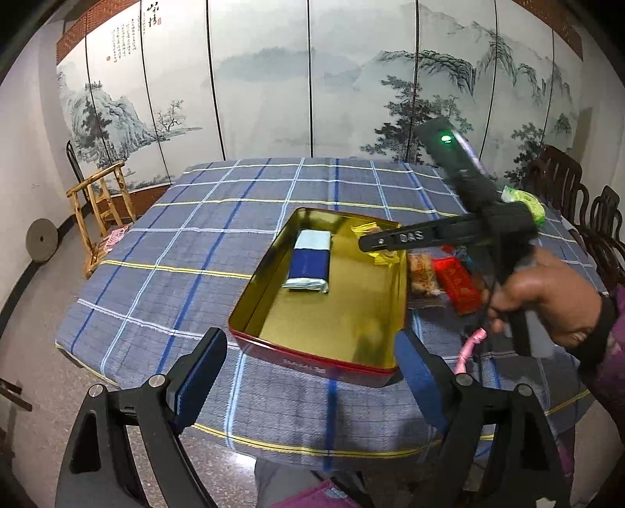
Input: In this image, which is closer: the plaid tablecloth @ [176, 242] or the surface at [264, 287]? Reply in plain English. If something is missing from the image, reply "skip".
Output: The surface at [264, 287], by the look of it.
Input: What's the 3D distance the surface at [318, 92] to the surface at [145, 420], in mm? Reply in plain English.
Output: Around 1238 millimetres.
Input: Is there a red packet in view?
Output: Yes.
Input: Next: the surface at [335, 123] or the orange-patterned snack bag @ [422, 274], which is closer to the camera? Reply in plain English. If something is missing from the image, reply "skip".
Output: The orange-patterned snack bag @ [422, 274], I think.
